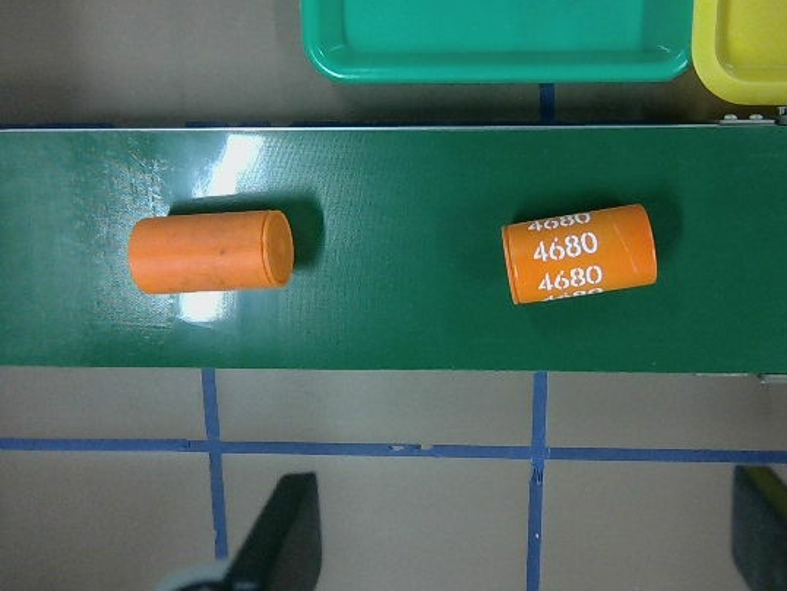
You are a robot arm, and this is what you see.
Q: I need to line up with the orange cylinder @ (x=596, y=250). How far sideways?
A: 5.7 cm right.
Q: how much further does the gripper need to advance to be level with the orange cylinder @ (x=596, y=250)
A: 22.1 cm.
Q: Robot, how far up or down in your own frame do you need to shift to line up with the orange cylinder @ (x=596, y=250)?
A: 2.7 cm up.
